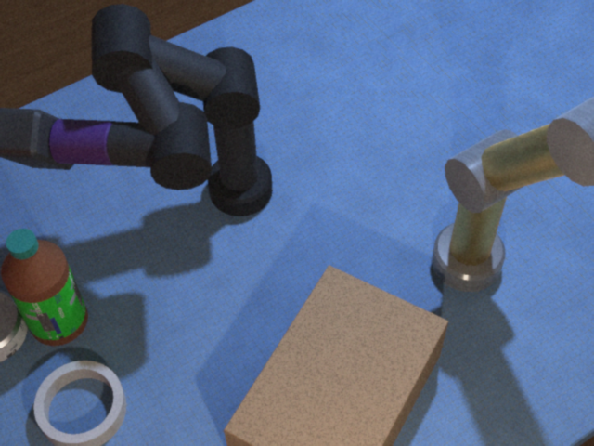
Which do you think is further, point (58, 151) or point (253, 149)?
point (253, 149)

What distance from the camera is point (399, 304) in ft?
3.306

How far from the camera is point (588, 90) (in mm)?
1286

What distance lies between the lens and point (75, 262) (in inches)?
45.04

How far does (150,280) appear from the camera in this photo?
1.128 meters

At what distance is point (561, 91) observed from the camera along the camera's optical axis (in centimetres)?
128.6

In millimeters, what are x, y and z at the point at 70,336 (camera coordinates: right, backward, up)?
(-261, -1075, -131)

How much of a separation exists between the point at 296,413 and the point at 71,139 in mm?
362

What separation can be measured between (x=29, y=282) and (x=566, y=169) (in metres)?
0.551

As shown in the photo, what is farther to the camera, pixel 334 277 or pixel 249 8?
pixel 249 8

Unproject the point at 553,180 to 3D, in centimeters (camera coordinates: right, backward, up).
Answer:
(33.0, -120.1, 5.4)

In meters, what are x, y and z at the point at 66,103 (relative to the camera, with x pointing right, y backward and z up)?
(-0.318, -1.289, 0.164)

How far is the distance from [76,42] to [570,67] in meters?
1.503

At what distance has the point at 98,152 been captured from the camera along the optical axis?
96.3 cm

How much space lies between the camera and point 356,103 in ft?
4.200

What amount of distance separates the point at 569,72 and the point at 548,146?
0.522 metres

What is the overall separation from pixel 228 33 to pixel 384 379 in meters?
0.621

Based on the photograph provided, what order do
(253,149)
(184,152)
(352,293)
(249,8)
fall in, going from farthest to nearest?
1. (249,8)
2. (253,149)
3. (352,293)
4. (184,152)

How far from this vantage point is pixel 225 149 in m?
1.092

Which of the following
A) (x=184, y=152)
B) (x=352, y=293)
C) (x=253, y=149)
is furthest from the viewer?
(x=253, y=149)

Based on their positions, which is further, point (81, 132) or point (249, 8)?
point (249, 8)

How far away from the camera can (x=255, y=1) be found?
139.6 cm

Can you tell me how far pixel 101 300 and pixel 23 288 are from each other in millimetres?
146
